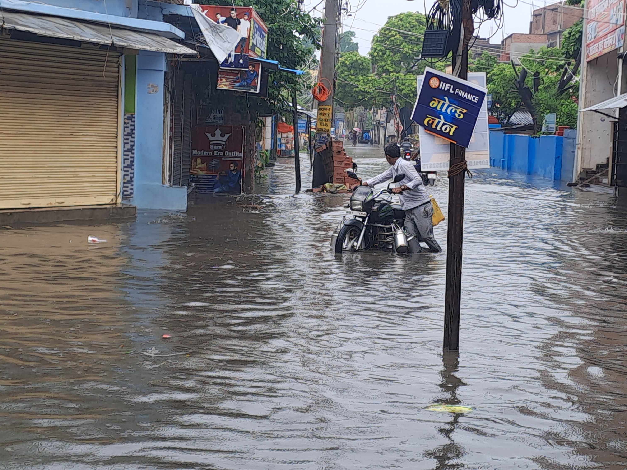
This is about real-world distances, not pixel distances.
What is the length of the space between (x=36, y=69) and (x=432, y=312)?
8977 millimetres

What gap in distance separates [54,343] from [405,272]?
211 inches

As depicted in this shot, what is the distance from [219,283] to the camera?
988 cm

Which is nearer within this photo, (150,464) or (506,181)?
(150,464)

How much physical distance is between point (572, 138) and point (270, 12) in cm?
1663

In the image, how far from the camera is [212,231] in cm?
1474

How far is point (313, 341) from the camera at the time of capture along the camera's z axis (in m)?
7.33

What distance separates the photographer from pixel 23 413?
5.17 meters

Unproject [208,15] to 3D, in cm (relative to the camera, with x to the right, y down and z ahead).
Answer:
(-219, -460, 1812)

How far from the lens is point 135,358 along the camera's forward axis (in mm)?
6544

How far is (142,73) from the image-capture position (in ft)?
55.7

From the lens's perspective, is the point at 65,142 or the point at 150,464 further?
the point at 65,142

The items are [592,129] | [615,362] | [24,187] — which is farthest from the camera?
[592,129]

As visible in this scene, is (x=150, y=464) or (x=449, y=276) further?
(x=449, y=276)

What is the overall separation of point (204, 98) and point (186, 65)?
188cm

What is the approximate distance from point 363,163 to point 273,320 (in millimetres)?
37081

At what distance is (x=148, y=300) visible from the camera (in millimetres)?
8782

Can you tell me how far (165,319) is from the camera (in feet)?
26.0

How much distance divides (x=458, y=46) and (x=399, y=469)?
11.9 feet

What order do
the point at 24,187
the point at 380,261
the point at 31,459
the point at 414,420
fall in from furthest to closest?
the point at 24,187
the point at 380,261
the point at 414,420
the point at 31,459

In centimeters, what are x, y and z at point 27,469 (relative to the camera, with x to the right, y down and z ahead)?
(-142, 116, 431)

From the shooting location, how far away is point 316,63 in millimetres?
34575

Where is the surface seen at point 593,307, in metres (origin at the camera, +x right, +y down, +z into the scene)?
(2.99, 0.77, 9.10)
